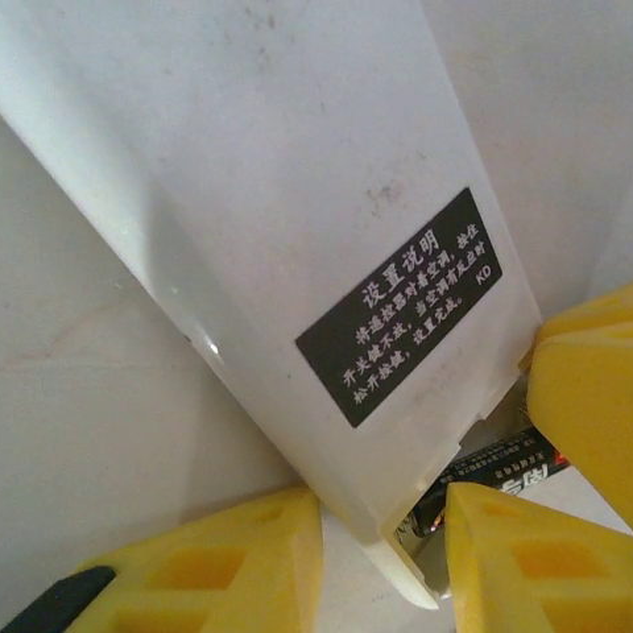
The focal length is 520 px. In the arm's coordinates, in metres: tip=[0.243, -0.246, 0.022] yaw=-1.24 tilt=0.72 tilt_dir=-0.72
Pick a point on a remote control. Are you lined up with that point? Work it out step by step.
Remote control: at (280, 224)
Where the gripper would land, going straight down: (381, 508)
Offset right in the picture ≈ -0.025 m
Offset up in the picture ≈ 0.049 m
Picture right, in the arm's axes = (cos(yaw), sin(yaw)) = (cos(-1.24), sin(-1.24)) = (0.325, -0.946)
Picture up, in the arm's axes = (-sin(yaw), cos(yaw)) = (0.946, 0.325)
Move = offset right × picture right + offset up × picture up = -0.025 × (0.325, -0.946) + 0.049 × (0.946, 0.325) = (0.038, 0.040) m
Goal = tip + move = (0.243, -0.246) + (0.038, 0.040) = (0.281, -0.206) m
Length of the move = √(0.038² + 0.040²) = 0.055 m
Lined up (within 0.02 m)? 0.055 ≥ 0.02, so no
